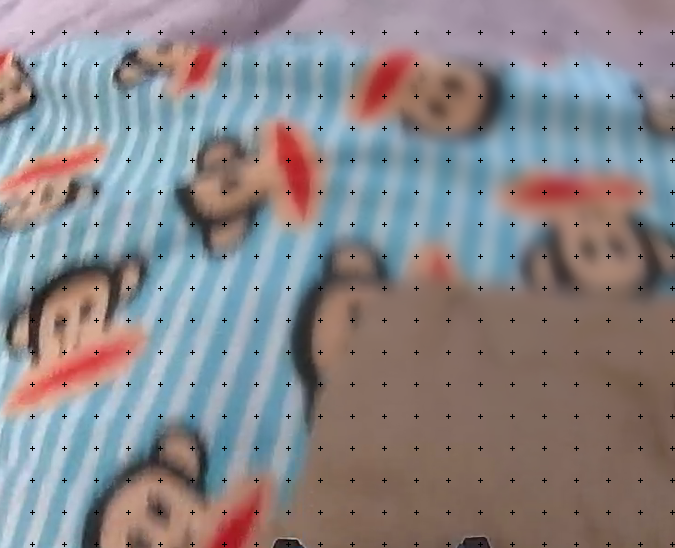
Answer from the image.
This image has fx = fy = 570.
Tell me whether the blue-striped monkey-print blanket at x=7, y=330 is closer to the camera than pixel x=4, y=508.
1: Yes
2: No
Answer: 2
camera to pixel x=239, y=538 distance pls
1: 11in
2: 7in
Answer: 2
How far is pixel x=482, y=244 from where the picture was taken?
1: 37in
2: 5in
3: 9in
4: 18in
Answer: 3
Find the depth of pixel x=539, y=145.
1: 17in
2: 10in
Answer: 2
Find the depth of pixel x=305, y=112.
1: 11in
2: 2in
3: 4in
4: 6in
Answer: 1
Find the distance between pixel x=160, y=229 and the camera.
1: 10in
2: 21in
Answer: 1
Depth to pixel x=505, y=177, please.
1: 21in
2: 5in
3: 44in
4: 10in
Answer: 4
